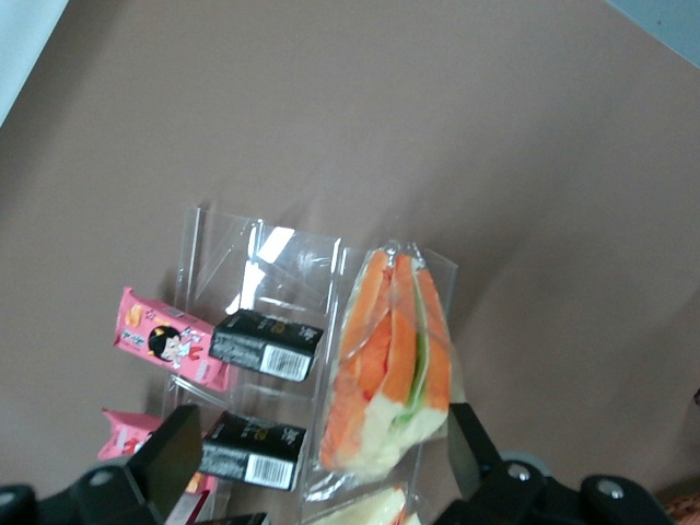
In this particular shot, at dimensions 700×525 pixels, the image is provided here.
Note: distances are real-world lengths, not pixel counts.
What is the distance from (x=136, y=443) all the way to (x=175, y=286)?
0.155 metres

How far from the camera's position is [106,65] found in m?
0.427

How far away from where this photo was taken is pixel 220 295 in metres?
0.442

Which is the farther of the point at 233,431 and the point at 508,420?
the point at 508,420

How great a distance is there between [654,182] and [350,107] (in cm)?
30.1

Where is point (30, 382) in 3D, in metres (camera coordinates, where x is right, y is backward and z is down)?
(-0.364, -0.467, 0.134)

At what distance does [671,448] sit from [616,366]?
10.4 cm

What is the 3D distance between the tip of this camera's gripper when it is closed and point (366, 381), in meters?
0.034

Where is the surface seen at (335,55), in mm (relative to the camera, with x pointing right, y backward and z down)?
(-19, -410, -203)

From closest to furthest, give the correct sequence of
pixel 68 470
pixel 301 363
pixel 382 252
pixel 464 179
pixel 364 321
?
pixel 364 321 < pixel 382 252 < pixel 301 363 < pixel 464 179 < pixel 68 470

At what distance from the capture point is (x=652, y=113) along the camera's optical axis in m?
0.394

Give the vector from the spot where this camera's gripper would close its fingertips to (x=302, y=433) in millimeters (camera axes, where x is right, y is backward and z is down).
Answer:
(-33, -184, 84)

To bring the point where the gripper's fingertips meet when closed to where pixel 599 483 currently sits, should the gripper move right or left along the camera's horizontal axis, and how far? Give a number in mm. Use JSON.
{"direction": "right", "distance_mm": 63}

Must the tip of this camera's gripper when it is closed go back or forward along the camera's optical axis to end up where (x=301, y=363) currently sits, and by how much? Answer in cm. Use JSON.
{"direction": "forward", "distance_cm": 14.0}

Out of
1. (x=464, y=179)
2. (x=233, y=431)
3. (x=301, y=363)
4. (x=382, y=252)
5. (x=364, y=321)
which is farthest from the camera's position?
(x=464, y=179)

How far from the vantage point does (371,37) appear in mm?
405

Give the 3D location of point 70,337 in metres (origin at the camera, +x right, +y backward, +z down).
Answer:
(-0.312, -0.459, 0.082)

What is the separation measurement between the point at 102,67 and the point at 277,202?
0.746ft

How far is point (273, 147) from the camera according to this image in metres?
0.423

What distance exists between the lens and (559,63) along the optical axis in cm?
39.5

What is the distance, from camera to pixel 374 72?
40.9cm

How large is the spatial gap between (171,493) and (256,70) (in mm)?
397

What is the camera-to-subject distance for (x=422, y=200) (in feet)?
1.371

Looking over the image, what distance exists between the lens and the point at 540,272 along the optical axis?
41.7 centimetres

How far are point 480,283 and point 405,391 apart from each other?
0.266 metres

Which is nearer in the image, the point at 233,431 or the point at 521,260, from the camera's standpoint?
the point at 233,431

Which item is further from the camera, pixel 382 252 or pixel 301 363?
pixel 301 363
